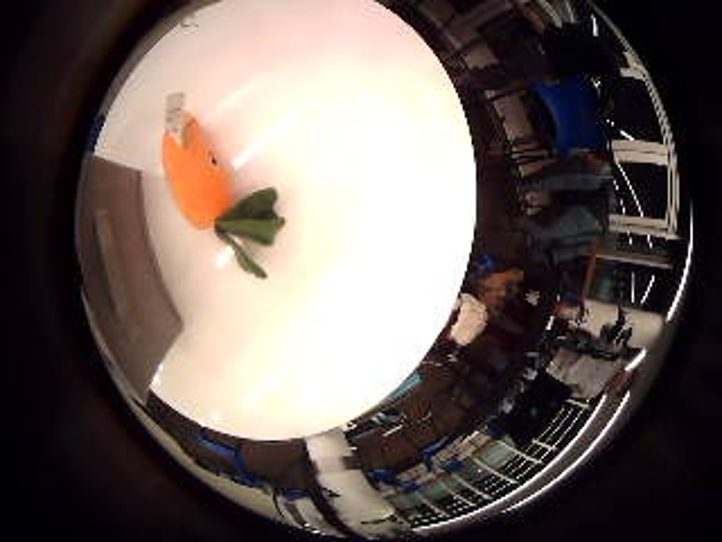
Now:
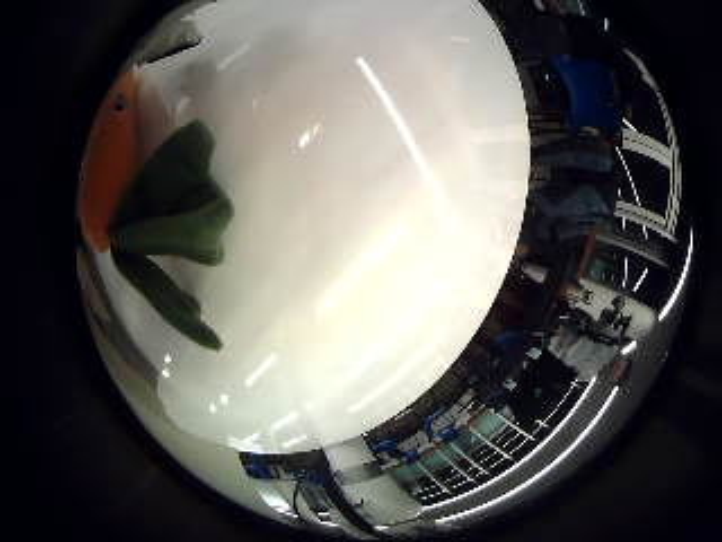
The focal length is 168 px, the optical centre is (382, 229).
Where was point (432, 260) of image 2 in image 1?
[380, 259]
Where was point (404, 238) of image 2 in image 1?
[361, 243]
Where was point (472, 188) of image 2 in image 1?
[408, 217]
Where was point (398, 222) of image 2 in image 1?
[356, 234]
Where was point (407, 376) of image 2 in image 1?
[374, 353]
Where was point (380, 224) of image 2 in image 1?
[347, 235]
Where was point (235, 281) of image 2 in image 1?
[276, 255]
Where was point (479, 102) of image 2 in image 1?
[415, 162]
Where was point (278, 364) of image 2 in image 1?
[285, 312]
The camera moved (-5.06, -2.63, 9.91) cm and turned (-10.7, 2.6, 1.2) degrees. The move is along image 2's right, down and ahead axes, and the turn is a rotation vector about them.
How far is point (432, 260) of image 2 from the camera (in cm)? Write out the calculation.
Match in image 1: (380, 259)
Lens distortion: small
Corrected for the turn = (380, 259) rotated by (10.7, -2.6, -1.2) degrees = (373, 227)
Disparity in x = 373 - 432 = -59 px
Pixels from centre = 373 - 382 = -9 px
Depth = (focal length * move right - pixels from centre * move ahead) / disparity = (168 * (-5.06) - (-9) * 9.91) / (-59) = (-850.08 - (-89.19)) / (-59) = -760.89 / (-59) = 12.9 cm
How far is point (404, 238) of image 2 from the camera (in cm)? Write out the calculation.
Match in image 1: (361, 243)
Lens distortion: small
Corrected for the turn = (361, 243) rotated by (10.7, -2.6, -1.2) degrees = (353, 212)
Disparity in x = 353 - 404 = -51 px
Pixels from centre = 353 - 382 = -29 px
Depth = (focal length * move right - pixels from centre * move ahead) / disparity = (168 * (-5.06) - (-29) * 9.91) / (-51) = (-850.08 - (-287.39)) / (-51) = -562.69 / (-51) = 11.0 cm
